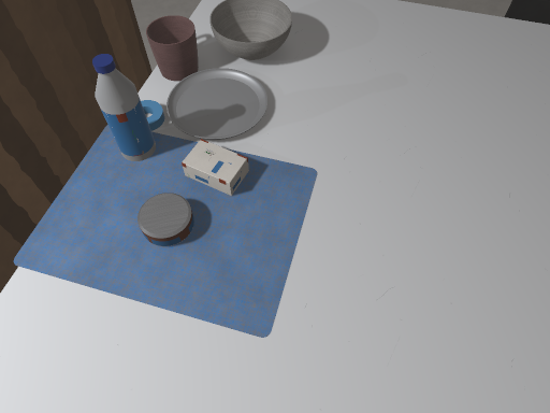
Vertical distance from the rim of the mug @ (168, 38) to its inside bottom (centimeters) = 8.4
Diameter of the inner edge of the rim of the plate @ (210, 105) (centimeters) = 19.4
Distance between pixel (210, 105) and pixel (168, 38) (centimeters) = 19.0
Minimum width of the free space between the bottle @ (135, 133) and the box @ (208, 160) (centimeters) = 8.2
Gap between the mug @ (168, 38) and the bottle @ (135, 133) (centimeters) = 15.2
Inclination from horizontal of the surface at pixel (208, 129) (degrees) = 0
